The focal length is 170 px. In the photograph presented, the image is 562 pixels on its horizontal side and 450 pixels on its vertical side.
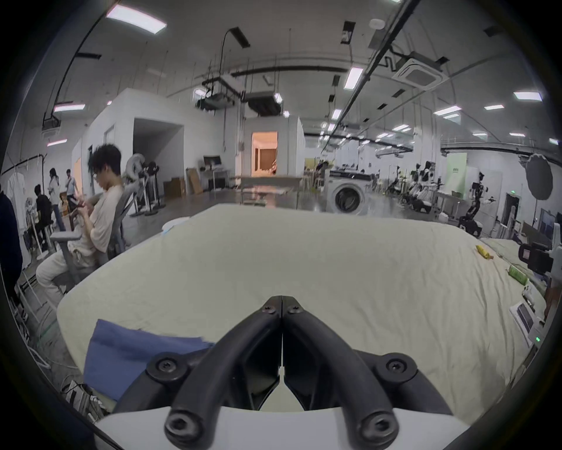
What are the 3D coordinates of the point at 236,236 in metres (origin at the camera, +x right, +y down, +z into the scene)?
(-0.179, 0.045, 0.649)

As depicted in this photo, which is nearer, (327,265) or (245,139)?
(327,265)

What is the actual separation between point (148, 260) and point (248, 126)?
7.482m

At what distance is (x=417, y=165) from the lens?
14.307 ft

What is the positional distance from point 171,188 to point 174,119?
221.7 centimetres

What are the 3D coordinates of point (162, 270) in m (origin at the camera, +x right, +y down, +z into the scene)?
(-0.349, 0.131, 0.392)

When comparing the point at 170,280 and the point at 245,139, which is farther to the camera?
the point at 245,139

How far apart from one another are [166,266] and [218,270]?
0.562ft

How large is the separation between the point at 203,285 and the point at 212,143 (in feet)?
22.315

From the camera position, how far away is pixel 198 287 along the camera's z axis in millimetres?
356

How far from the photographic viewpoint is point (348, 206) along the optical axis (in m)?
2.367

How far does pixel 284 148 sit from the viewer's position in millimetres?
6494

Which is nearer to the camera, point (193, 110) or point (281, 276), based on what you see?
point (281, 276)

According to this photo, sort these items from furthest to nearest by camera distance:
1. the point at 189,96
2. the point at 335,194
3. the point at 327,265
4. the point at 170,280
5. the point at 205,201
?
the point at 189,96 > the point at 205,201 > the point at 335,194 > the point at 327,265 > the point at 170,280

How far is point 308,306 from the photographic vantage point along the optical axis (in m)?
0.333

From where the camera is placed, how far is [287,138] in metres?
6.320

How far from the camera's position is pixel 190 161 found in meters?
4.774

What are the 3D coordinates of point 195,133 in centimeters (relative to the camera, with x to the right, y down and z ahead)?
(-298.9, -319.4, 471.9)

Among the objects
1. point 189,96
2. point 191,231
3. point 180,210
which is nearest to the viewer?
point 191,231

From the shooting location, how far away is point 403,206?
452.8 cm

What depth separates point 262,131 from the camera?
6.399 meters

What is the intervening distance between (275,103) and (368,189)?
515.3 centimetres

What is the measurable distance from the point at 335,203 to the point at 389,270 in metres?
1.784
